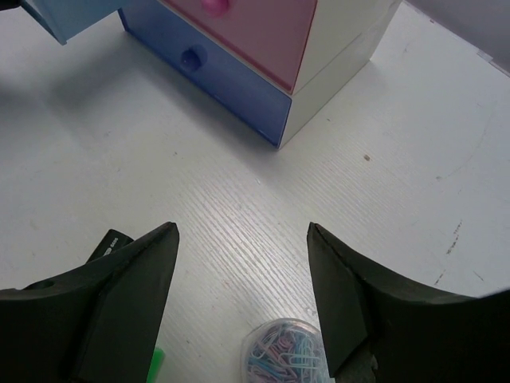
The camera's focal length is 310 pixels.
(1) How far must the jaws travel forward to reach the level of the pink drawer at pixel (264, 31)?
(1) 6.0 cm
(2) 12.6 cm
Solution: 2
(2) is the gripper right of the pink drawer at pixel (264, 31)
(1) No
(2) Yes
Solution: 1
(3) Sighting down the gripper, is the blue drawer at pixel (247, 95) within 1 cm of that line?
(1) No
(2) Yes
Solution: 1
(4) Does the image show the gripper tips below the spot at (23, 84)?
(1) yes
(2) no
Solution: 1
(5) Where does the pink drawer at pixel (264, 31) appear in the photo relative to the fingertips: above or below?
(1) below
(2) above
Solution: 2
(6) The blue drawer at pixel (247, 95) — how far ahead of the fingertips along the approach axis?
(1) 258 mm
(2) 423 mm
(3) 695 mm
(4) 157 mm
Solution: 4
